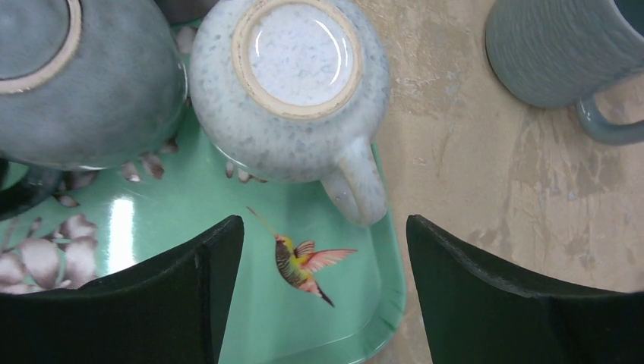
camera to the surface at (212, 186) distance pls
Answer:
The depth is 8.1 inches.
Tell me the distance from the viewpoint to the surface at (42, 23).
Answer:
Approximately 4.6 inches.
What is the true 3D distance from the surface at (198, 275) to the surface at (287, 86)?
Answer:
I get 3.0 inches.
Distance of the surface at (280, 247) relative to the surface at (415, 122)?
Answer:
About 5.1 inches, straight-line.
